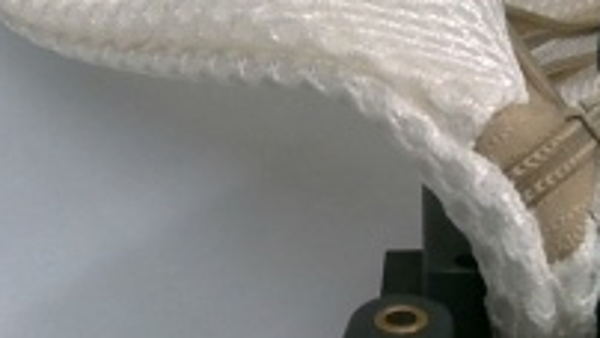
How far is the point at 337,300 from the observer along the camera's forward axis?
124mm

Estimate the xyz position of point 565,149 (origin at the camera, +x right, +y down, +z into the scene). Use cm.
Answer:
(3.0, -0.2, 6.9)

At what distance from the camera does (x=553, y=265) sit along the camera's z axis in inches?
2.69

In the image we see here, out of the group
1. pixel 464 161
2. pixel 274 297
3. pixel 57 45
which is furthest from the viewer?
pixel 274 297

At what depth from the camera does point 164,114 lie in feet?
0.45

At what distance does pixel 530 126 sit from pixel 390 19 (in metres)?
0.02

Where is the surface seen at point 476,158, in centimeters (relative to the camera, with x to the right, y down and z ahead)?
(1.9, -0.1, 6.9)

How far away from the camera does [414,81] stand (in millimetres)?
71

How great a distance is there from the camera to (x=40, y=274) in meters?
0.12

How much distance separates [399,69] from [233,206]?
0.212ft

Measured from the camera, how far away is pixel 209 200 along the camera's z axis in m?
0.13

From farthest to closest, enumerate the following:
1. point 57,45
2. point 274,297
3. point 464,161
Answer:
point 274,297 > point 57,45 > point 464,161

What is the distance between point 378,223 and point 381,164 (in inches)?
0.57

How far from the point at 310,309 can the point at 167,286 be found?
2.5cm

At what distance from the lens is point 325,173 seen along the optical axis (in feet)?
0.45

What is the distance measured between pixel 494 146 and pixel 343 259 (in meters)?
0.06

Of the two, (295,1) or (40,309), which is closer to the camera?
(295,1)

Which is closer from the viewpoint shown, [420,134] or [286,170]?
[420,134]

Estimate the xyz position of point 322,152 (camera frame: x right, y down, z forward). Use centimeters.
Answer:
(0.5, -0.3, 14.0)

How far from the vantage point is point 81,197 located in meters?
0.12

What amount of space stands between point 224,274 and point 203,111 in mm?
36

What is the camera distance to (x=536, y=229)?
68 mm

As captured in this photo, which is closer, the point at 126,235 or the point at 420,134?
the point at 420,134
